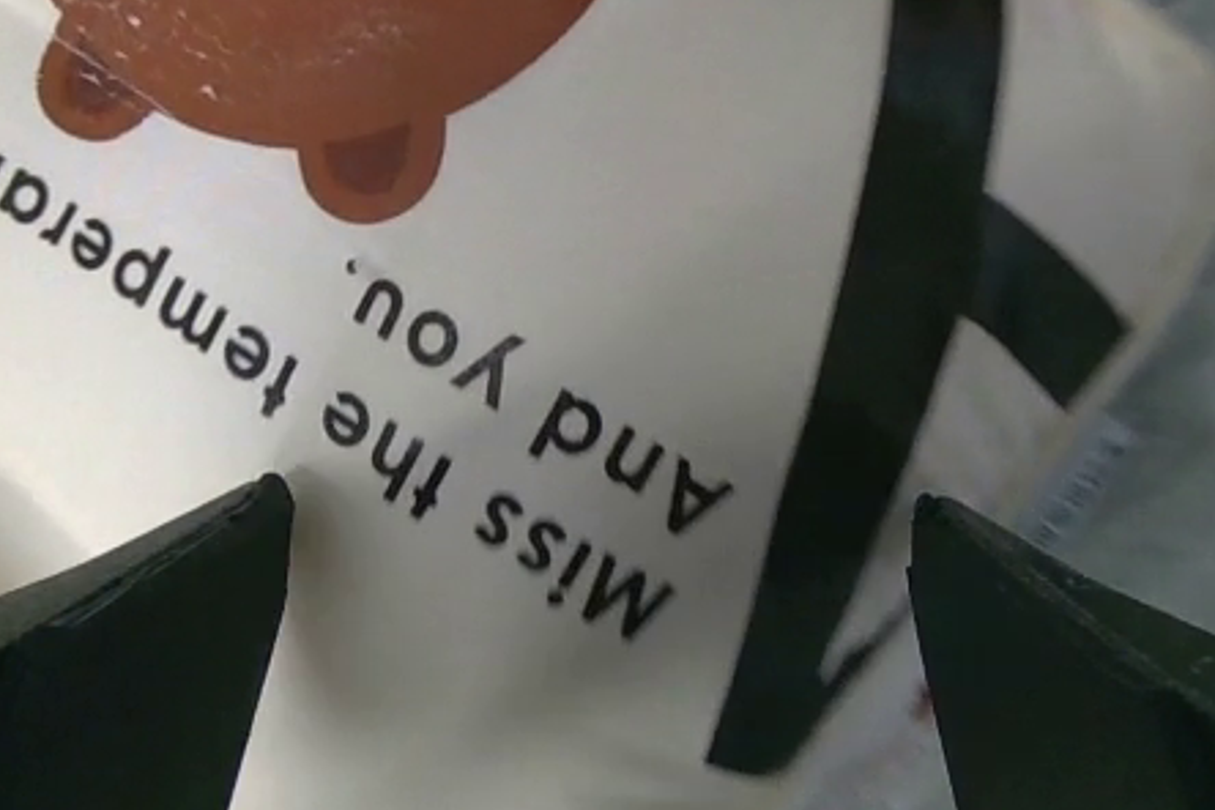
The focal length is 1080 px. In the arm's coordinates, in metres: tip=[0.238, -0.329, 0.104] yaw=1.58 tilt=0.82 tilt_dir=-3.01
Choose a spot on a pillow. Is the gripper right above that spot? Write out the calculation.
Pillow: at (455, 127)
Spot straight below the gripper: (599, 514)
Offset right in the image: about -0.021 m
Offset up in the image: about 0.054 m
Image right, in the arm's axes = (cos(yaw), sin(yaw)) = (cos(1.58), sin(1.58)) = (-0.009, 1.000)
Image up, in the arm's axes = (-sin(yaw), cos(yaw)) = (-1.000, -0.009)
Move = offset right * image right + offset up * image up = -0.021 * (-0.009, 1.000) + 0.054 * (-1.000, -0.009) = (-0.054, -0.021) m
Target = tip + move = (0.238, -0.329) + (-0.054, -0.021) = (0.184, -0.350) m
Distance to move = sqrt((-0.054)^2 + (-0.021)^2) = 0.058 m
Lined up (within 0.02 m)? 0.058 >= 0.02, so no
